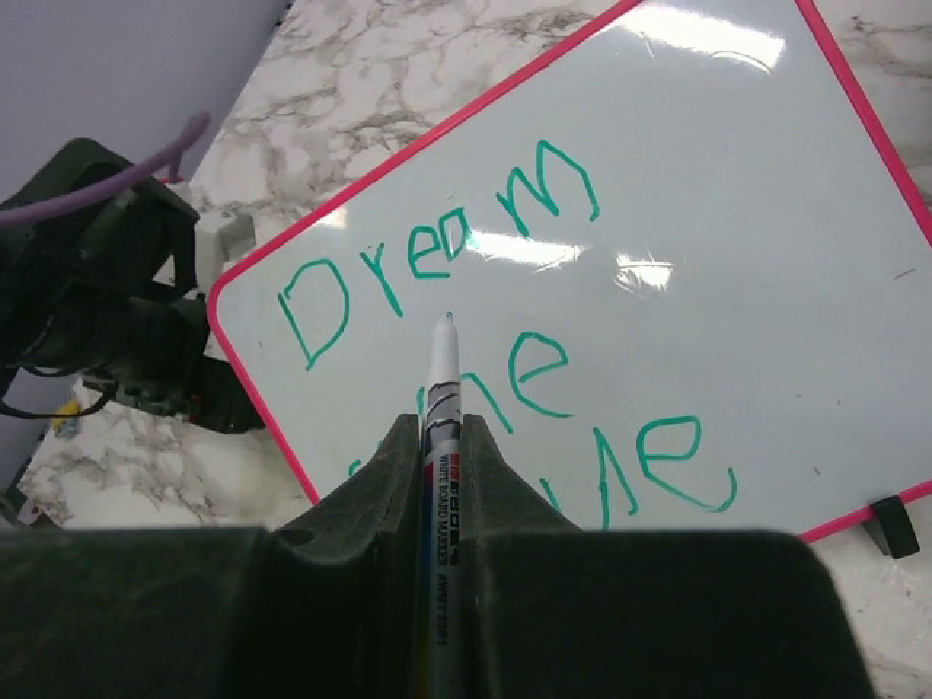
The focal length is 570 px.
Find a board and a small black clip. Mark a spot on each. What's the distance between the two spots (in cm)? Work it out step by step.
Board: pixel (667, 232), depth ~ 28.2 cm
Small black clip: pixel (891, 530), depth ~ 27.4 cm
Gap in the image plane ~ 18.1 cm
Depth gap = 28.2 - 27.4 = 0.8 cm
Straight-line distance = sqrt(gap in the image plane**2 + depth gap**2) = sqrt(18.1**2 + 0.8**2) = 18.1 cm
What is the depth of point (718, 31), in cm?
27.0
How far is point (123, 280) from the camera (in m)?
0.316
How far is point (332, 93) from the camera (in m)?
0.635
